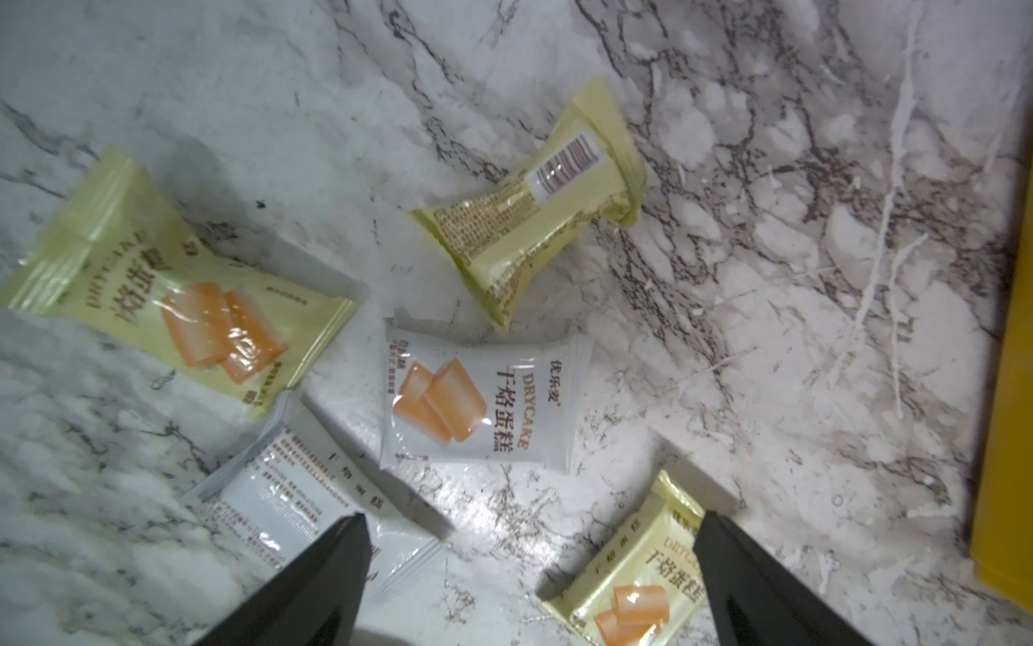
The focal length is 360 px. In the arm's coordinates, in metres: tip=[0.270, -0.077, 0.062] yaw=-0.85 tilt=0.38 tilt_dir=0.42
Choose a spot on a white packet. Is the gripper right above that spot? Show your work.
White packet: pixel (489, 402)
Spot straight below the gripper: (515, 459)
Error right in the image ≈ -0.008 m
Error up in the image ≈ 0.021 m
Image right, in the arm's axes = (cos(yaw), sin(yaw)) = (cos(-0.85), sin(-0.85)) = (0.660, -0.751)
Image up, in the arm's axes = (-sin(yaw), cos(yaw)) = (0.751, 0.660)
Move = error right × image right + error up × image up = -0.008 × (0.660, -0.751) + 0.021 × (0.751, 0.660) = (0.010, 0.020) m
New position = tip + move = (0.270, -0.077) + (0.010, 0.020) = (0.280, -0.057) m
Length of the move = √(0.010² + 0.020²) = 0.022 m
Lined up (within 0.02 m)? 0.022 ≥ 0.02, so no
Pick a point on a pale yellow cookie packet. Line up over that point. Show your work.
Pale yellow cookie packet: pixel (503, 232)
Spot straight below the gripper: (515, 459)
Error right in the image ≈ -0.004 m
Error up in the image ≈ 0.078 m
Image right, in the arm's axes = (cos(yaw), sin(yaw)) = (cos(-0.85), sin(-0.85)) = (0.660, -0.751)
Image up, in the arm's axes = (-sin(yaw), cos(yaw)) = (0.751, 0.660)
Move = error right × image right + error up × image up = -0.004 × (0.660, -0.751) + 0.078 × (0.751, 0.660) = (0.056, 0.054) m
New position = tip + move = (0.270, -0.077) + (0.056, 0.054) = (0.326, -0.023) m
Length of the move = √(0.056² + 0.054²) = 0.078 m
Lined up before the move (within 0.02 m)? 0.078 ≥ 0.02, so no
